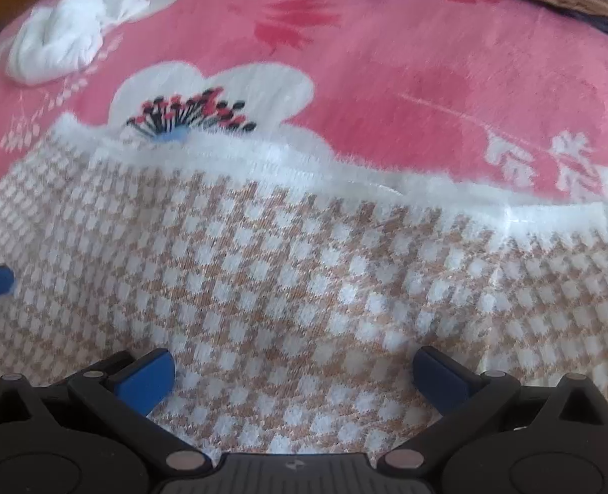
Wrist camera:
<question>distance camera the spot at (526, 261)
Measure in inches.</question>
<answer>Roughly 5.2 inches.</answer>
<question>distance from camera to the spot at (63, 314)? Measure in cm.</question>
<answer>Roughly 16.0 centimeters.</answer>
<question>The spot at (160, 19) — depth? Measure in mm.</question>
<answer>Roughly 381 millimeters.</answer>
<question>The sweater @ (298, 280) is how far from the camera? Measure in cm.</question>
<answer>Roughly 13.9 centimeters.</answer>
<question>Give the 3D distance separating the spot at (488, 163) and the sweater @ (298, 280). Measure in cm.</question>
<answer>Roughly 15.1 centimeters.</answer>
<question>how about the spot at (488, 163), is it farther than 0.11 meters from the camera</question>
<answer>Yes.</answer>
